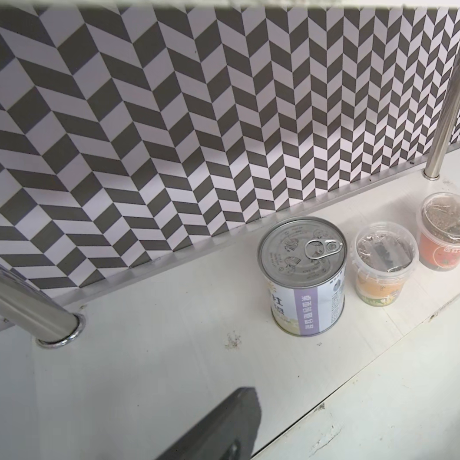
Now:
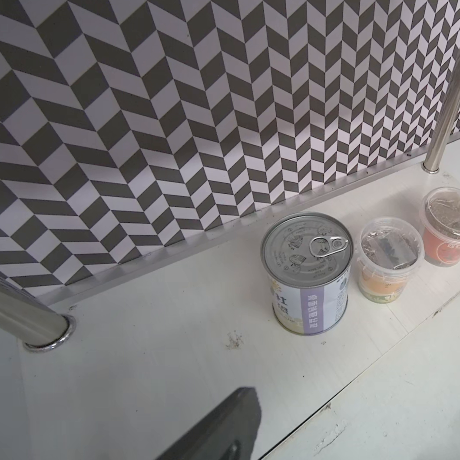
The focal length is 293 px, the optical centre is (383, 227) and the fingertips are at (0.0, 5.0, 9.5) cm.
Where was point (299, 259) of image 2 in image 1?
[294, 260]
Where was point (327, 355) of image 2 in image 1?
[322, 357]
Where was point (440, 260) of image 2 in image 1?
[437, 264]
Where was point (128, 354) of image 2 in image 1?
[133, 352]
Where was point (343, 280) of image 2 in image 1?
[337, 282]
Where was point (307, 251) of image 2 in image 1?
[302, 253]
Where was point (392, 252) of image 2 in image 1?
[387, 255]
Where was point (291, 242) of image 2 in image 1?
[287, 244]
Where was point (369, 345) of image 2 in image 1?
[364, 347]
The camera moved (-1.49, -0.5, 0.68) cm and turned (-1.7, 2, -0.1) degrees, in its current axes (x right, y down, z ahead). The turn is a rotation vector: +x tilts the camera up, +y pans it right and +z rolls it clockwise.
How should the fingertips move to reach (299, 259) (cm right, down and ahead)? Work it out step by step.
Same point in image 1: (294, 260)
Lens distortion: small
With the camera's turn undone = (294, 260) rotated by (1.7, -2, 0.1) degrees = (283, 251)
Disparity in x = 283 - 299 = -16 px
Pixels from centre = 283 - 383 = -100 px
Depth = (focal length × move right - pixels from centre × move ahead) / disparity = (293 × (-1.49) - (-100) × 0.68) / (-16) = (-436.57 - (-68)) / (-16) = -368.57 / (-16) = 23.0 cm
Right of the camera = (x - centre x) × depth / focal length = (299 - 383) × 23.0 / 293 = -6.6 cm
Down from the camera = (y - centre y) × depth / focal length = (259 - 227) × 23.0 / 293 = 2.5 cm
From the fingertips = (right, down, depth) - fingertips = (-6.6, 2.5, 23.0) - (0.0, 5.0, 9.5) = (-6.6, -2.5, 13.5) cm
Is that point where the fingertips would close? no
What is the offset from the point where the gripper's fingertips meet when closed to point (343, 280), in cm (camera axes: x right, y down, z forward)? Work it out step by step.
Same point in image 1: (337, 282)
Lens distortion: small
With the camera's turn undone = (337, 282) rotated by (1.7, -2, 0.1) degrees = (327, 273)
Disparity in x = 327 - 343 = -16 px
Pixels from centre = 327 - 383 = -56 px
Depth = (focal length × move right - pixels from centre × move ahead) / disparity = (293 × (-1.49) - (-56) × 0.68) / (-16) = (-436.57 - (-38.08)) / (-16) = -398.49 / (-16) = 24.9 cm
Right of the camera ≈ -3.5 cm
Down from the camera ≈ 4.3 cm
From the fingertips = (right, down, depth) - fingertips = (-3.5, 4.3, 24.9) - (0.0, 5.0, 9.5) = (-3.5, -0.7, 15.4) cm
Is that point where the fingertips would close? no
